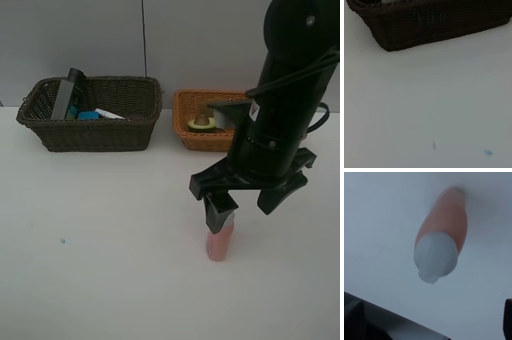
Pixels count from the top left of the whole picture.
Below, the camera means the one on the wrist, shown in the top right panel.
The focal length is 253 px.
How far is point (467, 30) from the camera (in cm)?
46.5
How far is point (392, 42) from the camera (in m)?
0.438
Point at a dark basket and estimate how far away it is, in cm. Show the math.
Position in the image: (435, 19)
Endpoints: (362, 20), (509, 20)
Size in pixels = 509 - 362 = 147 px
Actual size ≈ 26.4 cm
Distance from the camera = focal length × actual size / size in pixels = 253 × 26.4 / 147 = 45.4 cm
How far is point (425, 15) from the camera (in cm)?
40.2
